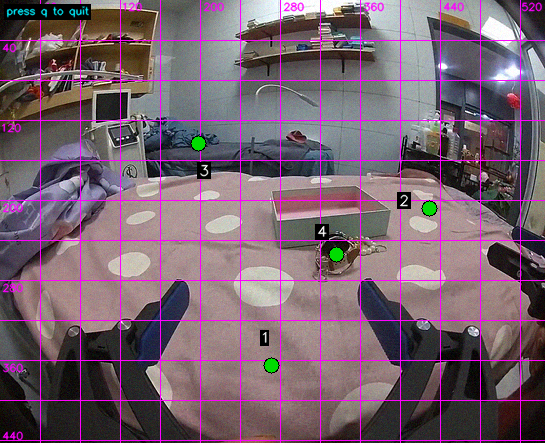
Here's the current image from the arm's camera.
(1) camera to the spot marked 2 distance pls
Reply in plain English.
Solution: The photo places the spot marked 2 at a depth of 0.405 metres.
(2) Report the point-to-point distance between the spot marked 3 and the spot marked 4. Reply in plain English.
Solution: Measured point to point, the spot marked 3 and the spot marked 4 are 1.809 metres apart.
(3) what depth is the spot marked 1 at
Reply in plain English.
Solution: The z-distance from the camera to the spot marked 1 is 0.147 metres.
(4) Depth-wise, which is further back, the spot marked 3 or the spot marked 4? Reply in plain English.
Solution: Seen from the camera, of the spot marked 3 and the spot marked 4 the further one is the spot marked 3.
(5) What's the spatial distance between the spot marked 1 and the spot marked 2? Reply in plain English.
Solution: The spot marked 2 lies at a distance from the spot marked 1 of about 0.487 metres.
